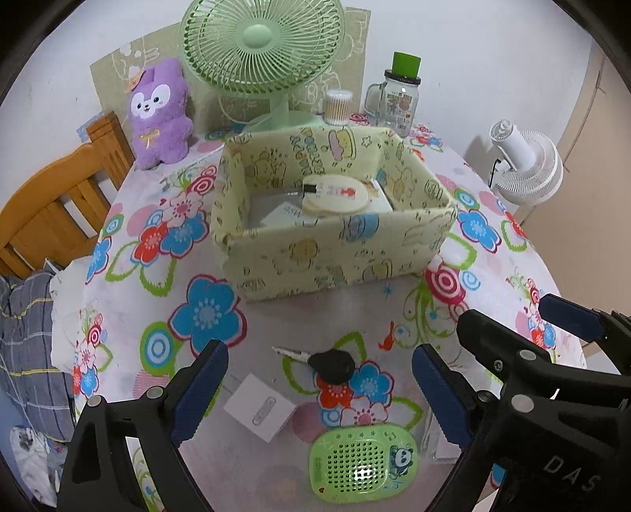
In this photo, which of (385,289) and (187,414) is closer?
(187,414)

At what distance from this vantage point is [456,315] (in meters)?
0.23

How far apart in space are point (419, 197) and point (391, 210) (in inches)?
2.11

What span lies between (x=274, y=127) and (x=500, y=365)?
0.47m

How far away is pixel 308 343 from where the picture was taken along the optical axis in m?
0.21

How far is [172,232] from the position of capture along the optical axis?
0.28 metres

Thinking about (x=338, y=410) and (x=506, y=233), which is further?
(x=506, y=233)

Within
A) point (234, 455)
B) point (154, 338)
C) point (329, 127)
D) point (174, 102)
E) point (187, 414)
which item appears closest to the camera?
point (187, 414)

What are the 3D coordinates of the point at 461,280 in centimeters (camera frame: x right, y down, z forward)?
(17.0, 0.6, 25.3)

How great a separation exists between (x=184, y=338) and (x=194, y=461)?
0.407 ft

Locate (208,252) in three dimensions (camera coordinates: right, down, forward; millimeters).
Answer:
(-129, -27, 263)

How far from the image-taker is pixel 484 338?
84 millimetres

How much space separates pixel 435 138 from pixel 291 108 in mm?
341

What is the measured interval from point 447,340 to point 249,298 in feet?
0.66

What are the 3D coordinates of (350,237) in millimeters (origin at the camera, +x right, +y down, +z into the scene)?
(22, -27, 166)

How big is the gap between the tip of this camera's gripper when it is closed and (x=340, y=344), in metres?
0.09

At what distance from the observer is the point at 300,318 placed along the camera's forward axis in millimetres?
226

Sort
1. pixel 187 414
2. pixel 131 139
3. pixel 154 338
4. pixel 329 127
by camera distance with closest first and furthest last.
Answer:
1. pixel 187 414
2. pixel 154 338
3. pixel 329 127
4. pixel 131 139

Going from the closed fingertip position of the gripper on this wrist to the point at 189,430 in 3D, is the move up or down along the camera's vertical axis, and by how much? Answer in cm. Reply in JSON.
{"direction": "down", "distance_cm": 2.2}

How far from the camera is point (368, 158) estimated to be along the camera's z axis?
0.28m

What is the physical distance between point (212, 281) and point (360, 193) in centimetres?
19.0

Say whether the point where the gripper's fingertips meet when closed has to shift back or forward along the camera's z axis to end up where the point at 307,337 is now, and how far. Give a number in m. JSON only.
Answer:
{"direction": "forward", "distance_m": 0.087}

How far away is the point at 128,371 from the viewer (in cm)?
18.4

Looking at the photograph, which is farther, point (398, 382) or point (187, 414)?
point (398, 382)

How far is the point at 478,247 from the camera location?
28.1 centimetres

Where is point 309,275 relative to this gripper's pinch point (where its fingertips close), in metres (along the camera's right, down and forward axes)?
(-0.007, -0.035, 0.070)

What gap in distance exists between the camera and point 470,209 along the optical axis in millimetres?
322
